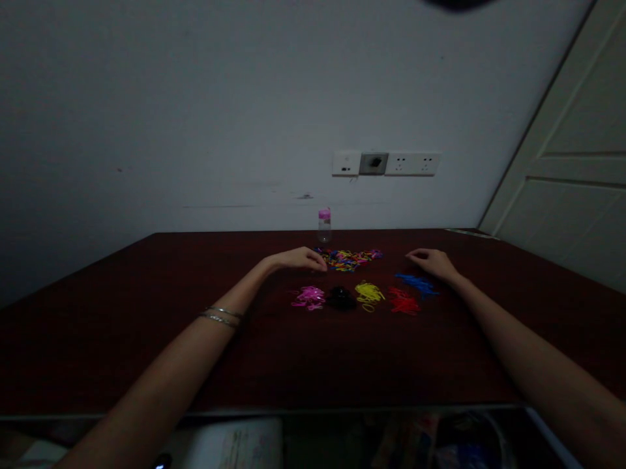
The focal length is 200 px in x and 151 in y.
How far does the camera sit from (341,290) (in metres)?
0.41

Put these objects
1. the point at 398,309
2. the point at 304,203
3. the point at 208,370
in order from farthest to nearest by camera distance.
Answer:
the point at 304,203, the point at 398,309, the point at 208,370

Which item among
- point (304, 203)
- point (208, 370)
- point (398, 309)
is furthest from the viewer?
point (304, 203)

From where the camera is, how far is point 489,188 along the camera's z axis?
679 millimetres

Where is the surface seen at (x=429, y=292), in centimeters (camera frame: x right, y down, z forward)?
(23.1, 15.2, 40.0)

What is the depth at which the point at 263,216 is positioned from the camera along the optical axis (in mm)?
724

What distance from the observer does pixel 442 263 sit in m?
0.41

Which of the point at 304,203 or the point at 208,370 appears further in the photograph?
the point at 304,203

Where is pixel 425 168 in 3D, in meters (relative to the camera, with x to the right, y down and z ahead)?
(0.360, -0.280, 0.638)

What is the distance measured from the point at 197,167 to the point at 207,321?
607 mm

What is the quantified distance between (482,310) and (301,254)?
323mm

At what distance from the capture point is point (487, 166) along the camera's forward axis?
25.06 inches

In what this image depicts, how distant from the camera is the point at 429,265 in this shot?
42.7 cm

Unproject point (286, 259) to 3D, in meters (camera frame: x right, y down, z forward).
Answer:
(-0.050, 0.062, 0.379)

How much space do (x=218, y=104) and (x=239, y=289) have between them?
656 millimetres

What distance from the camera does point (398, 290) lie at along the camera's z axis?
410mm

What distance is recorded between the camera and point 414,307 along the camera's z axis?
0.37 meters

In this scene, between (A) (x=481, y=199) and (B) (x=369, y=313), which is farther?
(A) (x=481, y=199)

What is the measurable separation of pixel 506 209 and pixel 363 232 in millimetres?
481

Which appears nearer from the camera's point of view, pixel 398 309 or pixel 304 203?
pixel 398 309

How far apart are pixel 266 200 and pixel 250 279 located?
0.45 meters

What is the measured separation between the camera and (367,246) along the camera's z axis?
0.81 meters

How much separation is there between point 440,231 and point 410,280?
0.44 m
